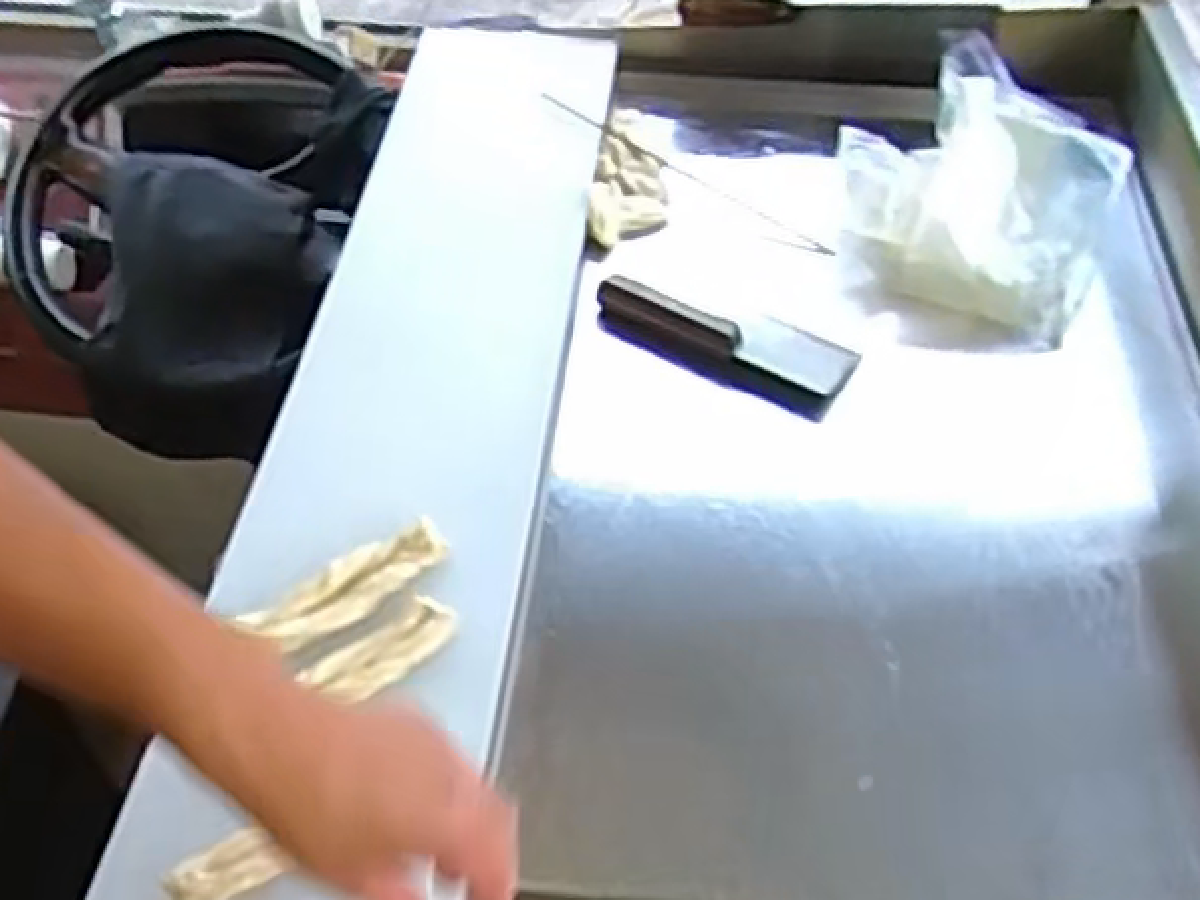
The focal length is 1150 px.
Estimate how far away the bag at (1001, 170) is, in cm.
91.1
